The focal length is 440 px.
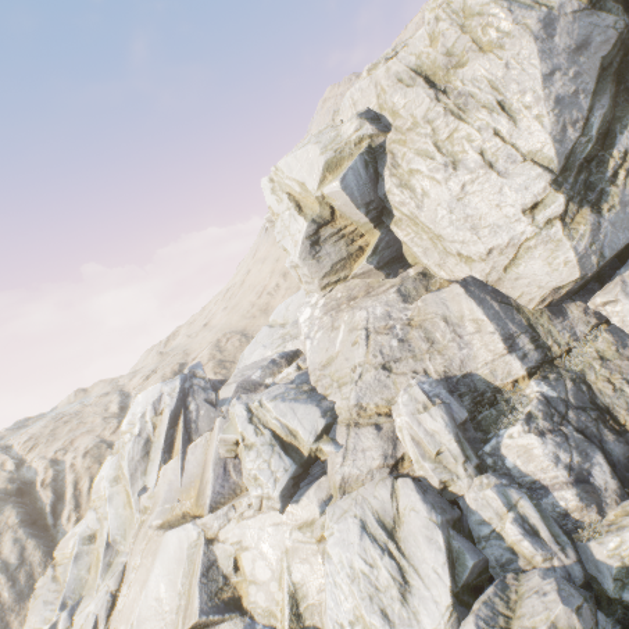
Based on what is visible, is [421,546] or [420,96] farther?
[420,96]

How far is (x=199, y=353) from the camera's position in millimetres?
47735

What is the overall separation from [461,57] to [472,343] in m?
12.8

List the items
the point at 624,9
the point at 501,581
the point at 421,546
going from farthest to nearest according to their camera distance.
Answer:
the point at 624,9, the point at 421,546, the point at 501,581

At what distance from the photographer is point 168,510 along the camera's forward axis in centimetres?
2125

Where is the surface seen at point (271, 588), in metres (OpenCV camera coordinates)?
(-1.54, 10.04, 16.48)

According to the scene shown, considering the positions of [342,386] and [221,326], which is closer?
[342,386]

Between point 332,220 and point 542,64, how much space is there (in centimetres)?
1187

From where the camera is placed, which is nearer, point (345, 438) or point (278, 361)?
point (345, 438)

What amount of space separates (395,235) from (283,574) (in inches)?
634

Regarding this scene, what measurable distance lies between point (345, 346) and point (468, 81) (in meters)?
13.1

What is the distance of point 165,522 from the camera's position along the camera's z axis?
20.8m

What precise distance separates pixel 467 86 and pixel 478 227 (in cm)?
619

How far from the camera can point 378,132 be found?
73.2 ft

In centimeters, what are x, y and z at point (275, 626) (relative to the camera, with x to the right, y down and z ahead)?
(-131, 1084, 1558)

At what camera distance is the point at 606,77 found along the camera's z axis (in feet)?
58.8

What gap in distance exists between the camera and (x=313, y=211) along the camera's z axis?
80.7 ft

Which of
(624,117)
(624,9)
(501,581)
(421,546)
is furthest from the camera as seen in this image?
(624,9)

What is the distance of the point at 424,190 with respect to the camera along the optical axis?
67.4 ft

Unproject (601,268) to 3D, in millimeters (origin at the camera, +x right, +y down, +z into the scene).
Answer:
(11755, -1872, 17458)

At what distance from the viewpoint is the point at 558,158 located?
1674 cm

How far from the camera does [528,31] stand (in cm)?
1733

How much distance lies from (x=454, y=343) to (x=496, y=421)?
372 centimetres
